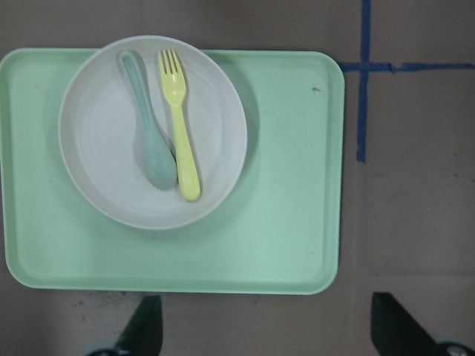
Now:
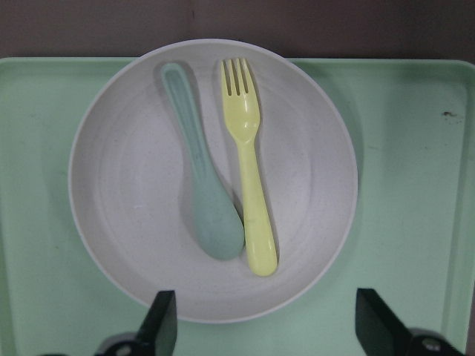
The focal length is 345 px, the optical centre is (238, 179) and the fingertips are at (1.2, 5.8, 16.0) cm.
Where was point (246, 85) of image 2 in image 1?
[176, 67]
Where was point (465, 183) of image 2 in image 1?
[331, 137]
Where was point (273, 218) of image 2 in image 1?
[197, 160]
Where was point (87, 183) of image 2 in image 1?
[71, 133]
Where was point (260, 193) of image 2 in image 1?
[187, 140]
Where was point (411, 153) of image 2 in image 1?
[292, 117]
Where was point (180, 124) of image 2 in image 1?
[133, 93]
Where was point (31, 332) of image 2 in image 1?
[29, 241]
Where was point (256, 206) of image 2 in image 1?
[184, 149]
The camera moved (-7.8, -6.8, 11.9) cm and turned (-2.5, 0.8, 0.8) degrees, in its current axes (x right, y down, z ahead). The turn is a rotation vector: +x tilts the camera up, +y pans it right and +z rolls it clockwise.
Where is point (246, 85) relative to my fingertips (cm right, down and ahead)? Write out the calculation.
Same point in image 1: (176, 67)
Lens distortion: small
Corrected for the turn = (176, 67) rotated by (2.5, -0.8, -0.8) degrees = (168, 51)
Shift in x = 168 - 246 = -78 px
Pixels from centre = 168 - 238 = -70 px
Depth = (focal length * move right - pixels from centre * move ahead) / shift = (345 * (-7.8) - (-70) * 11.9) / (-78) = (-2691 - (-833)) / (-78) = -1858 / (-78) = 23.8 cm
Right of the camera = (x - centre x) * depth / focal length = (246 - 238) * 23.8 / 345 = 0.6 cm
Down from the camera = (y - centre y) * depth / focal length = (85 - 179) * 23.8 / 345 = -6.5 cm
Offset = (right, down, depth) - fingertips = (0.6, -6.5, 23.8) - (1.2, 5.8, 16.0) = (-0.6, -12.3, 7.8) cm
Is that point where the fingertips would close? no
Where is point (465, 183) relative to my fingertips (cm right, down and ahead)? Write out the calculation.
Same point in image 1: (331, 137)
Lens distortion: small
Corrected for the turn = (331, 137) rotated by (2.5, -0.8, -0.8) degrees = (326, 121)
Shift in x = 326 - 465 = -139 px
Pixels from centre = 326 - 238 = 88 px
Depth = (focal length * move right - pixels from centre * move ahead) / shift = (345 * (-7.8) - 88 * 11.9) / (-139) = (-2691 - 1047.2) / (-139) = -3738.2 / (-139) = 26.9 cm
Right of the camera = (x - centre x) * depth / focal length = (465 - 238) * 26.9 / 345 = 17.7 cm
Down from the camera = (y - centre y) * depth / focal length = (183 - 179) * 26.9 / 345 = 0.3 cm
Offset = (right, down, depth) - fingertips = (17.7, 0.3, 26.9) - (1.2, 5.8, 16.0) = (16.5, -5.5, 10.9) cm
Is that point where the fingertips would close? no
